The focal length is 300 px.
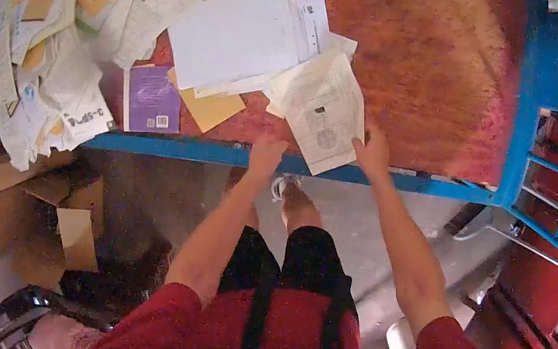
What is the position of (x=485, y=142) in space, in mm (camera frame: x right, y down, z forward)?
(552, -92, 654)

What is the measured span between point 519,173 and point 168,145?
986 mm

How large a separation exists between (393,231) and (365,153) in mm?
180

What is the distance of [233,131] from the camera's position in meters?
0.709

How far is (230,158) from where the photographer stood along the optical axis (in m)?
0.746

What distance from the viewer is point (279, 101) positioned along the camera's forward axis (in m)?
0.679

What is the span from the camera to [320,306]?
1.678ft

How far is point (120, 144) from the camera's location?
721mm

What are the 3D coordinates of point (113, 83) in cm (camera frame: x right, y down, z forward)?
(-42.4, -23.7, 65.4)

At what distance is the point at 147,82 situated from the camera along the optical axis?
66.1 cm

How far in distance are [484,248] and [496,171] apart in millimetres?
634

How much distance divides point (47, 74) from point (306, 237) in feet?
2.624

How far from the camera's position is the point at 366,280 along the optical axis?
3.771ft

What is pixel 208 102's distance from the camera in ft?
2.241

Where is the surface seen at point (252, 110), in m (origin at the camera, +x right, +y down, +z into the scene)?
(-0.063, -0.151, 0.690)

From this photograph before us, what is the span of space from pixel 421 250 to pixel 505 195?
554 millimetres

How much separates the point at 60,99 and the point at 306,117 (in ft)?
2.145

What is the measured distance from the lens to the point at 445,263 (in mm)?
1279
